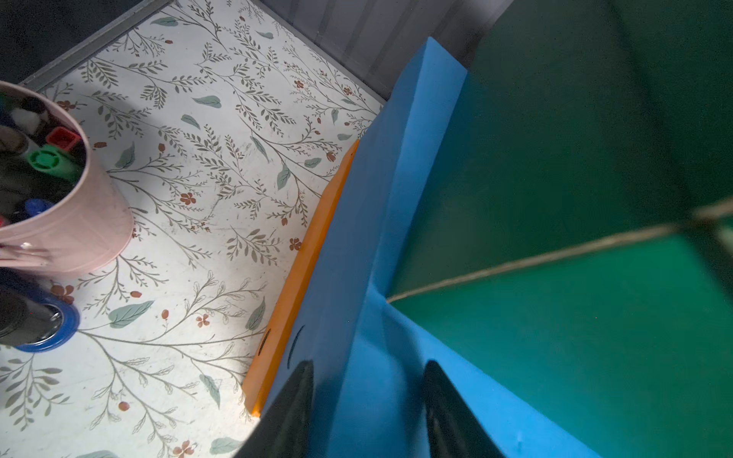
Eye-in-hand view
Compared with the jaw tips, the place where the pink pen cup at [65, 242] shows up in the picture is higher.
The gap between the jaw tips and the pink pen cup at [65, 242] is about 8.9 in.
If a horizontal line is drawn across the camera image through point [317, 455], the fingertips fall above it.
